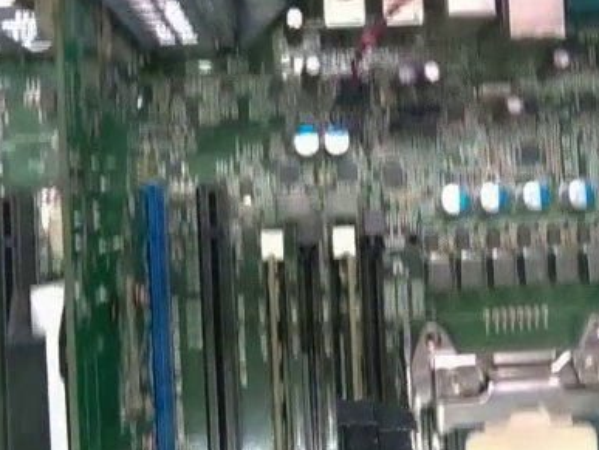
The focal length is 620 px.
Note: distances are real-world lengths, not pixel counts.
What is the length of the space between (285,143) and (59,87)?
83mm

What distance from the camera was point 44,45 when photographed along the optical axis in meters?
0.186

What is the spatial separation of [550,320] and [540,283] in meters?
0.013

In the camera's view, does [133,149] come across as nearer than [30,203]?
Yes

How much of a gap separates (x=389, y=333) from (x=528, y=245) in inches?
2.11

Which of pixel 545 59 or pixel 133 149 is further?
pixel 545 59

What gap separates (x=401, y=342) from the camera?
0.197 meters

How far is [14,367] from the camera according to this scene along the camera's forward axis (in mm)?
128

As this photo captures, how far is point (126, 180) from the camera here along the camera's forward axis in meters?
0.164

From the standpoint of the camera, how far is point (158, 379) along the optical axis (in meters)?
0.189

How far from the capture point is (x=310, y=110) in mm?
197

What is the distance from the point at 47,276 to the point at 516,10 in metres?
0.162

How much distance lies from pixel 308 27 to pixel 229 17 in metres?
0.026

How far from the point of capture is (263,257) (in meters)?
0.179

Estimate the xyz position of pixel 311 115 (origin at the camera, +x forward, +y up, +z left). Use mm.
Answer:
(197, 35, -4)

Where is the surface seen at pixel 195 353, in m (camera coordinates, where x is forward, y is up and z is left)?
(0.197, -0.040, 0.032)

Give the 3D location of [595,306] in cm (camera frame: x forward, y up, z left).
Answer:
(19.7, -2.7, -9.7)

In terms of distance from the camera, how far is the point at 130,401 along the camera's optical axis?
16.1 centimetres

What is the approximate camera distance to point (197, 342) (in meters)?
0.197

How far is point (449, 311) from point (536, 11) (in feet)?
0.313

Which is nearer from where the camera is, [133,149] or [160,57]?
[133,149]
